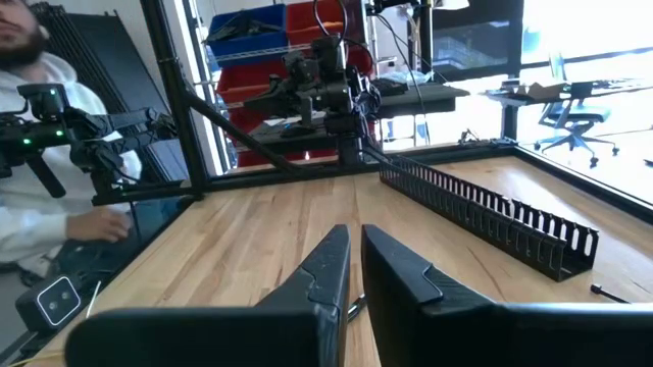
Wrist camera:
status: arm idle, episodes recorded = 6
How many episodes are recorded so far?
6 episodes

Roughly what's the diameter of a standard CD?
About 12 cm

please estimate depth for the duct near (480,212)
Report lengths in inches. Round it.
17

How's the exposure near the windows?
Very bright, looks overexposed

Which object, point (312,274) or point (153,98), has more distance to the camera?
point (153,98)

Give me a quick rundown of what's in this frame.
A gripper's dark jaws point over a wooden tabletop with a black slotted duct on it, with other robot arms, a person in a light hoodie, and red and blue bins on shelves around it.

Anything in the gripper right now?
No, it doesn't appear to be holding anything.

